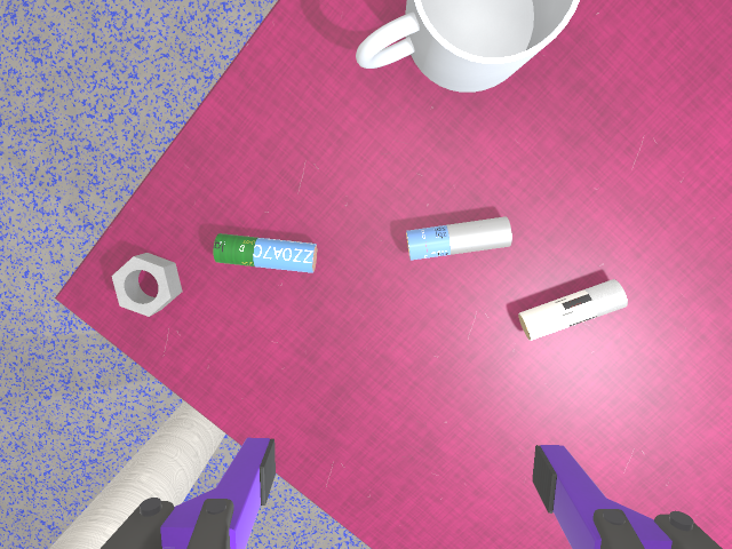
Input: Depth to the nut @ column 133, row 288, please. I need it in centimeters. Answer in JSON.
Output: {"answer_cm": 35.8}
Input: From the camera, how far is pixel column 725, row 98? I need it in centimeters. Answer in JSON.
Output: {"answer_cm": 32.7}
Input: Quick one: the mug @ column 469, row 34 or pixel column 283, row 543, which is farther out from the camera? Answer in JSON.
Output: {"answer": "pixel column 283, row 543"}
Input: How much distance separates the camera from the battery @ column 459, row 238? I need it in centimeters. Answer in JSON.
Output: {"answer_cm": 33.0}
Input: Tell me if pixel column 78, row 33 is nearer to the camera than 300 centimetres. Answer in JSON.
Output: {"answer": true}
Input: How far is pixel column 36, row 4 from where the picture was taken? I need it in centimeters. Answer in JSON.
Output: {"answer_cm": 108.6}
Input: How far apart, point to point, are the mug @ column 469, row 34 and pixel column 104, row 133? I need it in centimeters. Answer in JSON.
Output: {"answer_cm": 107.1}
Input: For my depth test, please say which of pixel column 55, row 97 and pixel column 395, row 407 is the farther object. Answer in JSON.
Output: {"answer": "pixel column 55, row 97"}
